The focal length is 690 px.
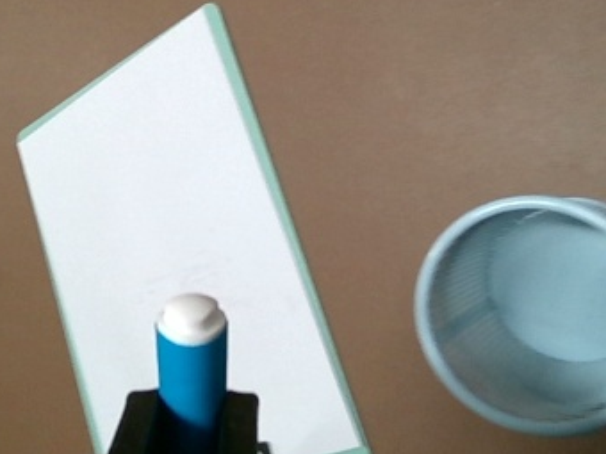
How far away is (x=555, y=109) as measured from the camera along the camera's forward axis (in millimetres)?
350

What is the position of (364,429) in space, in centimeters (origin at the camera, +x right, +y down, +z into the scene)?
(3.5, 11.7, 41.0)

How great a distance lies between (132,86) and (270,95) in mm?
118

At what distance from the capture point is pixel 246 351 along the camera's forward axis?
445 mm

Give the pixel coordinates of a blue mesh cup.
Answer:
(544, 316)

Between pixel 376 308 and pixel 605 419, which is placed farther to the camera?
pixel 376 308

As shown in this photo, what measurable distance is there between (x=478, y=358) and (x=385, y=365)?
0.100m

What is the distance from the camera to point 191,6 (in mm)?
461

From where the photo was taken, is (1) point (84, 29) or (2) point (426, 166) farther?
(1) point (84, 29)

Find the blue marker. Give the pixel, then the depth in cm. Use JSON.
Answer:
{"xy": [195, 371], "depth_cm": 14.5}

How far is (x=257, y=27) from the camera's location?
43.6 centimetres

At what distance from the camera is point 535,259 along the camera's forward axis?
1.158 ft

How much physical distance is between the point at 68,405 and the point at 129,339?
3.56 inches

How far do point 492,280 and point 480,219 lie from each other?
101 mm

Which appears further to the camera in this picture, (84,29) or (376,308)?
(84,29)

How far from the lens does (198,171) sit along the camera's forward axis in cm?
46.0

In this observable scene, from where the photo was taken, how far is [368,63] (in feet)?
1.311

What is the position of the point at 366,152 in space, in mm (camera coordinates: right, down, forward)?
(36, -43, 402)

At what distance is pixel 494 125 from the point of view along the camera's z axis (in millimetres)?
366
